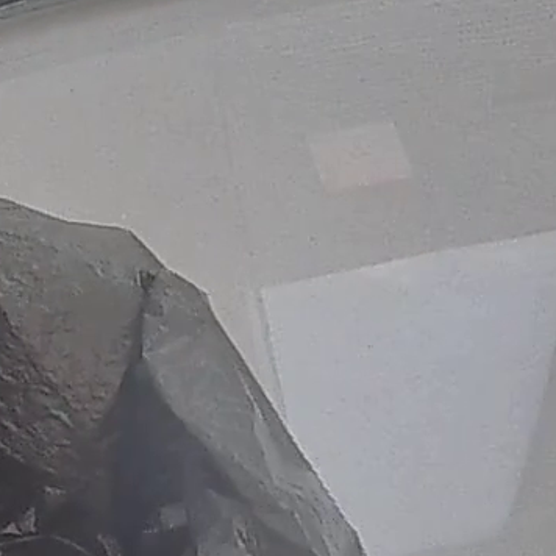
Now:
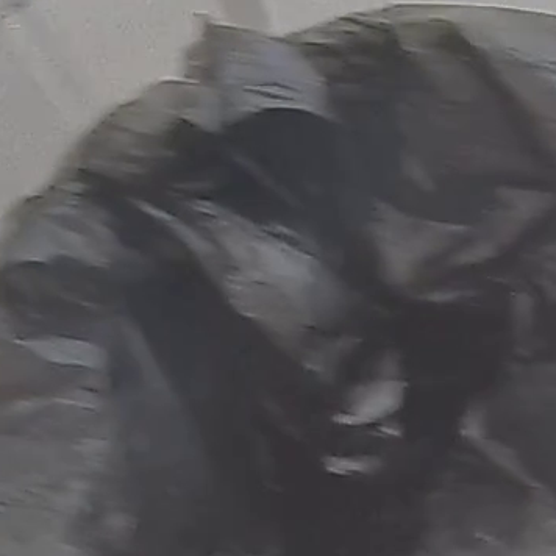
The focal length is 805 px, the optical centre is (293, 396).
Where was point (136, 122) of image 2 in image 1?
out of view
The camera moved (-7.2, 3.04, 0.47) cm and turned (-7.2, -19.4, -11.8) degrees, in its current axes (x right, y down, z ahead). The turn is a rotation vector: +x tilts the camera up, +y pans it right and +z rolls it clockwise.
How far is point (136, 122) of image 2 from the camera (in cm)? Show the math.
Match in image 1: out of view, so can't triangulate
Depth ≈ 23.7 cm
